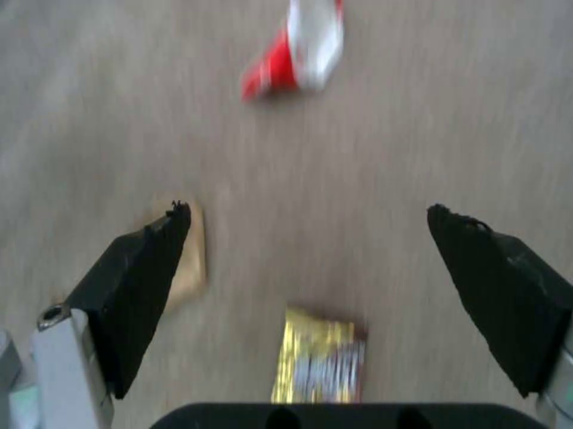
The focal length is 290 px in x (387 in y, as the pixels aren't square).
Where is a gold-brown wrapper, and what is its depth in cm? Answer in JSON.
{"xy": [320, 357], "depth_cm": 25.1}
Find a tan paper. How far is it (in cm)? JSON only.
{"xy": [188, 263], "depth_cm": 30.4}
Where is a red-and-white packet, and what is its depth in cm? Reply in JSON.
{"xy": [298, 50], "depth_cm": 34.8}
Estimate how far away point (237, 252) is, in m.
0.312
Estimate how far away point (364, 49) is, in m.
0.363
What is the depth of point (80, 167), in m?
0.405
